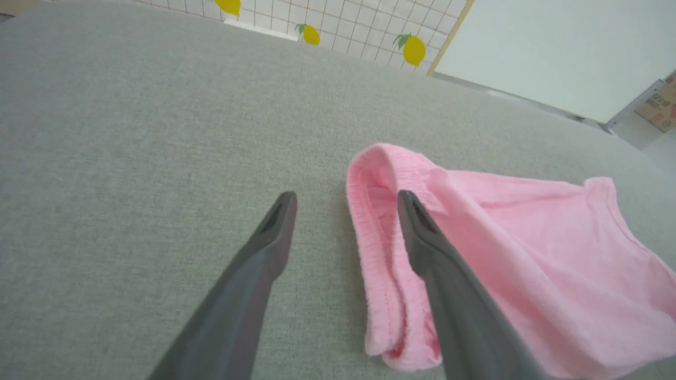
What depth would a depth sensor at the camera report for the spot at (x=550, y=100)?
=> ~119.8 cm.
What depth would a depth sensor at the camera report for the spot at (x=80, y=59)?
=> ~22.7 cm.
What depth would a depth sensor at the camera report for the spot at (x=191, y=339)?
=> ~5.5 cm.
What depth would a depth sensor at the camera report for the spot at (x=149, y=145)?
=> ~18.6 cm.
What depth would a depth sensor at the camera report for the spot at (x=520, y=265)?
=> ~16.7 cm.
What depth would a depth sensor at the camera report for the spot at (x=349, y=358)?
=> ~14.3 cm.
Depth reading at the spot at (x=255, y=106)?
=> ~23.6 cm.
how far apart the spot at (x=550, y=100) and the spot at (x=191, y=339)
=> ~160.8 cm.
